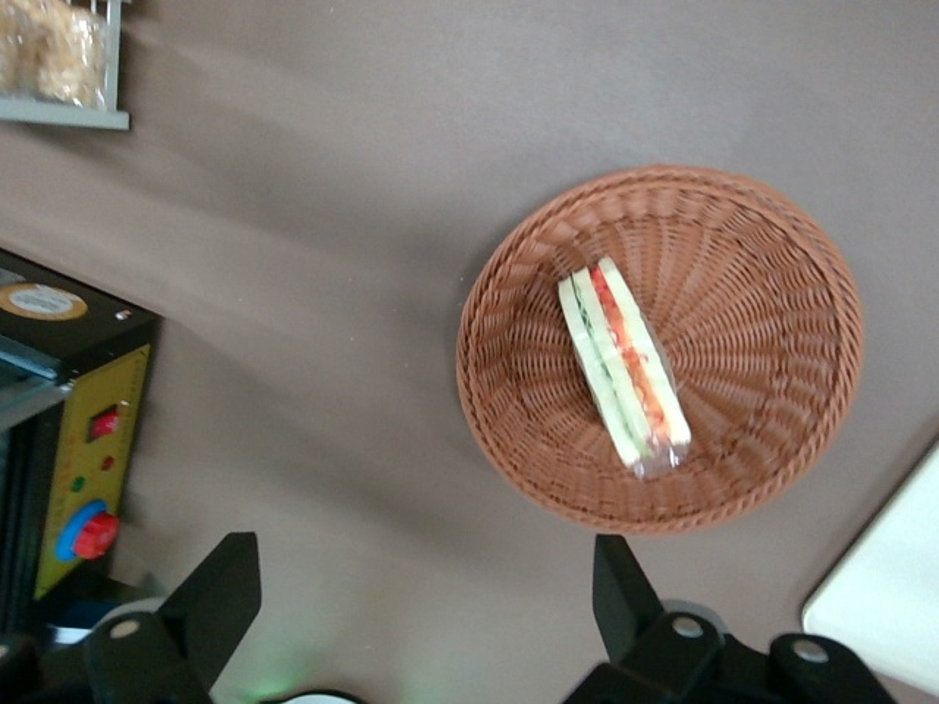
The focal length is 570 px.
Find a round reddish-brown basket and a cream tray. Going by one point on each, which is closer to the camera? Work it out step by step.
Round reddish-brown basket: at (778, 263), depth: about 41.6 cm
Cream tray: at (895, 587), depth: about 52.0 cm
Comparison: 41.6 < 52.0
Closer to the camera: round reddish-brown basket
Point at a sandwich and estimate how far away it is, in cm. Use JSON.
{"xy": [624, 364], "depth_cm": 39.2}
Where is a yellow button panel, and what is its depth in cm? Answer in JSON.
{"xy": [88, 456], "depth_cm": 48.2}
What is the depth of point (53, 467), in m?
0.441
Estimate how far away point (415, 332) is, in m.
0.495
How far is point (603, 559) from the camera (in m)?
0.135
